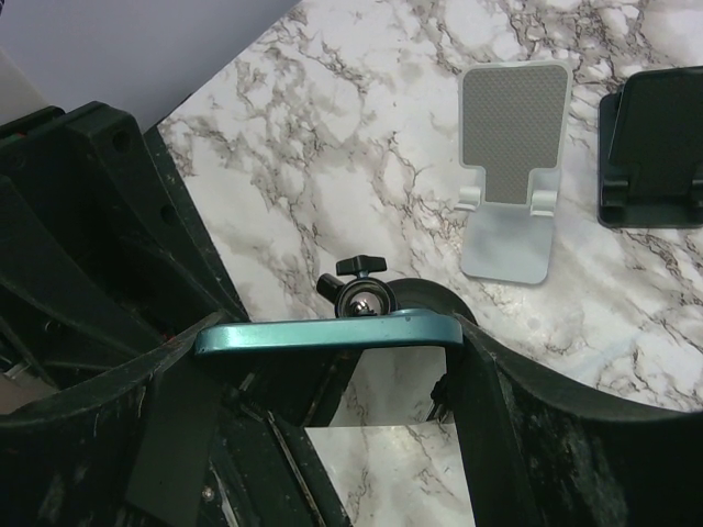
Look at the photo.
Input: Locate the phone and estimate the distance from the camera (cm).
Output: (330, 333), 11.2 centimetres
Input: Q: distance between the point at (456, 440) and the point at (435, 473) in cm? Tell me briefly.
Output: The estimated distance from the point at (435, 473) to the point at (456, 440) is 2.9 centimetres.
